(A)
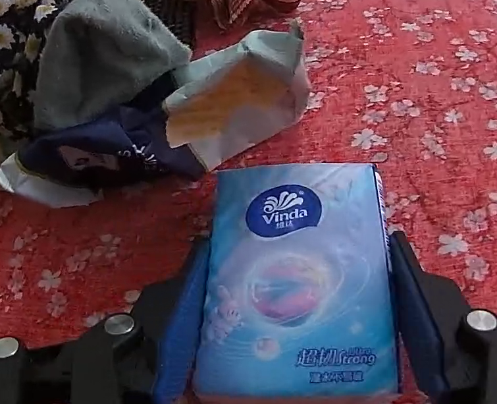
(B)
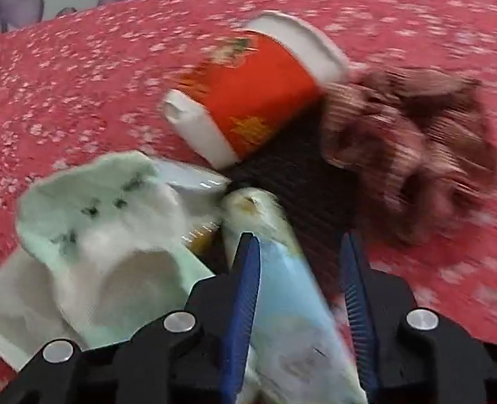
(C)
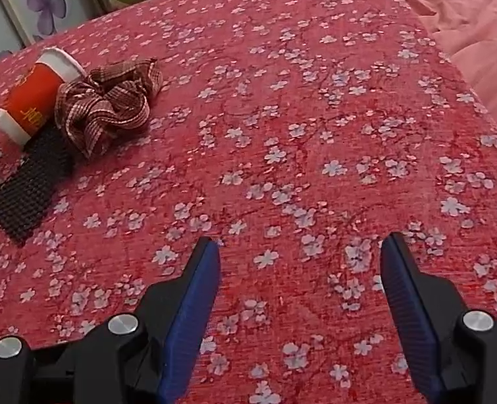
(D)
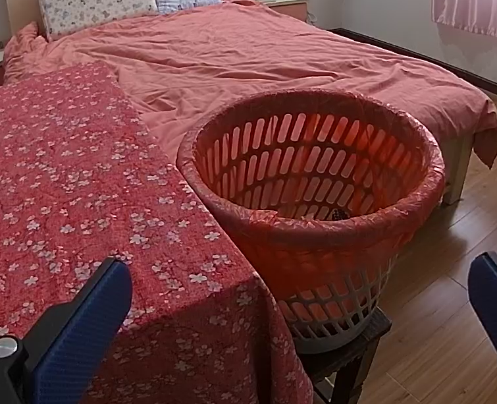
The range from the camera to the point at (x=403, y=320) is 98 cm.
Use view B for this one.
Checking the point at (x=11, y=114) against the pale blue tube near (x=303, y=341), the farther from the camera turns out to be the point at (x=11, y=114).
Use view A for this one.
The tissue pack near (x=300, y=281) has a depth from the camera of 10 cm.
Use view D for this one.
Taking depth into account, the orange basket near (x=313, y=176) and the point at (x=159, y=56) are 109 cm apart.
